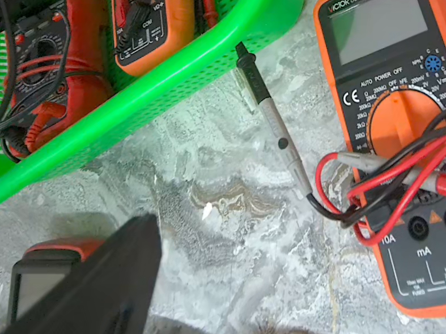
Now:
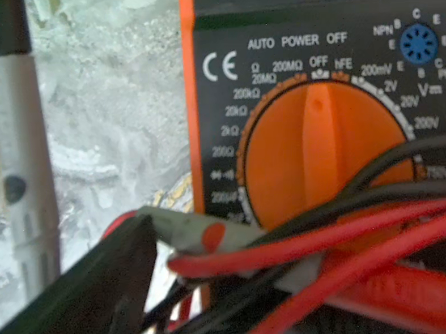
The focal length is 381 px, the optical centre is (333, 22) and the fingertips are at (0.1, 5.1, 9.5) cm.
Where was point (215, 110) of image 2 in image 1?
[352, 117]
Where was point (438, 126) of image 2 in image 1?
out of view
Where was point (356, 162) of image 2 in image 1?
[419, 123]
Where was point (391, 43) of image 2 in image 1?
[421, 66]
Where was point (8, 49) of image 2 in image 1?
[264, 97]
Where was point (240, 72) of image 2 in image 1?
[360, 98]
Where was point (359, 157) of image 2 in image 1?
[420, 120]
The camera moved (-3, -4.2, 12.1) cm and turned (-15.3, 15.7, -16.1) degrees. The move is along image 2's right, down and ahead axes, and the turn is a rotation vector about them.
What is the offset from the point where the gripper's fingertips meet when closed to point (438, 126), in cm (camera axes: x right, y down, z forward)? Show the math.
Same point in image 1: out of view, so can't triangulate
Estimated depth ≈ 9.2 cm
Right of the camera = (x - centre x) × depth / focal length = (438 - 333) × 9.2 / 381 = 2.5 cm
Down from the camera = (y - centre y) × depth / focal length = (126 - 22) × 9.2 / 381 = 2.5 cm
Offset = (right, down, depth) - fingertips = (2.5, 2.5, 9.2) - (0.1, 5.1, 9.5) = (2.4, -2.6, -0.3) cm
If I closed now, would that point be between the fingertips? no
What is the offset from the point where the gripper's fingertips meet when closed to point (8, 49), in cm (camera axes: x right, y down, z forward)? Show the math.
Same point in image 1: (264, 97)
Lens distortion: small
With the camera's turn undone = (264, 97) rotated by (15.3, -15.7, 16.1) degrees = (144, -42)
Parallax in x = 144 - 8 = 136 px
Pixels from centre = 144 - 333 = -189 px
Depth = (focal length × move right - pixels from centre × move ahead) / parallax = (381 × (-3) - (-189) × 12.1) / 136 = (-1143 - (-2286.9)) / 136 = 1143.9 / 136 = 8.4 cm
Right of the camera = (x - centre x) × depth / focal length = (8 - 333) × 8.4 / 381 = -7.2 cm
Down from the camera = (y - centre y) × depth / focal length = (49 - 22) × 8.4 / 381 = 0.6 cm
Offset = (right, down, depth) - fingertips = (-7.2, 0.6, 8.4) - (0.1, 5.1, 9.5) = (-7.3, -4.5, -1.1) cm
If I closed now, would that point be between the fingertips? no
